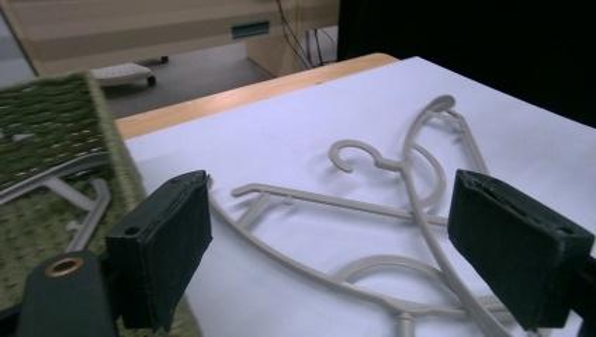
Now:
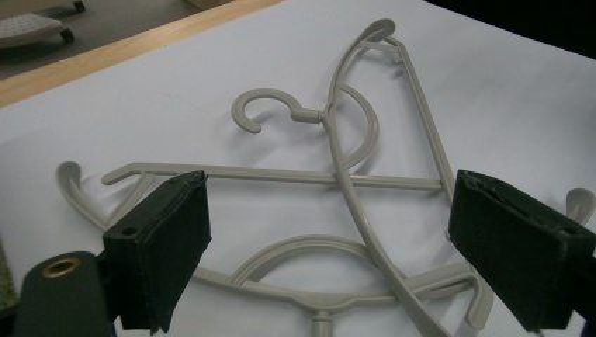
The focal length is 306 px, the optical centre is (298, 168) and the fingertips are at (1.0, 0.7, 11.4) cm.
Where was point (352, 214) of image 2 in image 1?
[427, 242]
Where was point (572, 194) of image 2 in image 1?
out of view
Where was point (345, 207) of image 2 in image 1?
[421, 238]
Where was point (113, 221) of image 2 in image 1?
[242, 222]
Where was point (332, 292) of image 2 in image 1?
[413, 301]
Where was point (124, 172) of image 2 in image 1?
[248, 188]
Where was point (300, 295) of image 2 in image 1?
[386, 298]
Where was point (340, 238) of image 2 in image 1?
[418, 261]
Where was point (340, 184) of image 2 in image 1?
[417, 219]
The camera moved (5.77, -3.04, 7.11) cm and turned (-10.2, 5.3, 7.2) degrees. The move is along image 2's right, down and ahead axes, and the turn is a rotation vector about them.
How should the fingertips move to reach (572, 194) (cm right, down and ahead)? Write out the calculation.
Match in image 1: out of view, so can't triangulate
Estimated depth ≈ 25.0 cm
Right of the camera ≈ 22.7 cm
Down from the camera ≈ 2.1 cm
Offset = (right, down, depth) - fingertips = (22.7, 2.1, 25.0) - (1.0, 0.7, 11.4) = (21.7, 1.4, 13.6) cm
Between the fingers? no
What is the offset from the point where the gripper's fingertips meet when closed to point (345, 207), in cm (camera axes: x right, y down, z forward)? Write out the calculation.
Match in image 1: (421, 238)
Lens distortion: small
With the camera's turn undone = (421, 238) rotated by (10.2, -5.3, -7.2) degrees = (391, 168)
Disparity in x = 391 - 345 = 46 px
Pixels from centre = 391 - 298 = 93 px
Depth = (focal length × move right - pixels from centre × move ahead) / disparity = (306 × 5.77 - 93 × 7.11) / 46 = (1765.62 - 661.23) / 46 = 1104.39 / 46 = 24.0 cm
Right of the camera = (x - centre x) × depth / focal length = (345 - 298) × 24.0 / 306 = 3.7 cm
Down from the camera = (y - centre y) × depth / focal length = (207 - 168) × 24.0 / 306 = 3.1 cm
Offset = (right, down, depth) - fingertips = (3.7, 3.1, 24.0) - (1.0, 0.7, 11.4) = (2.7, 2.4, 12.6) cm
Between the fingers? no
